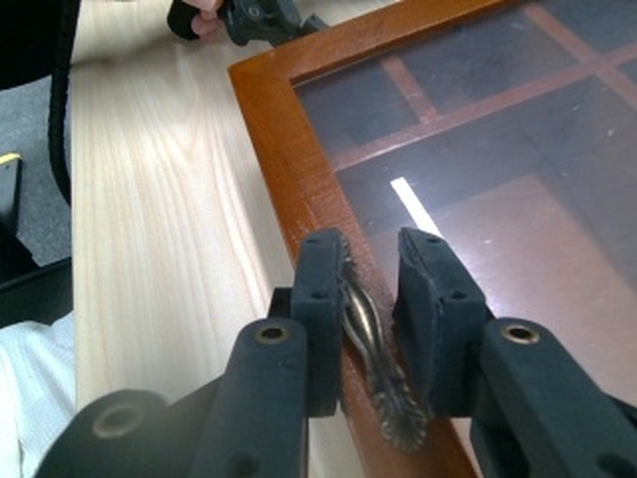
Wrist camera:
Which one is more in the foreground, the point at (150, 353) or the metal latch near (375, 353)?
The metal latch near (375, 353)
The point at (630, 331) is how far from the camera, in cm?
14 cm
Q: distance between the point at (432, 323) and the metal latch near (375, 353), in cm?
2 cm
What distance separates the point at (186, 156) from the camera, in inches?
10 in
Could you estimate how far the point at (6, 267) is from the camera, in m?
0.42 m
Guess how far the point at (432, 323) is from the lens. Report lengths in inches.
3 in
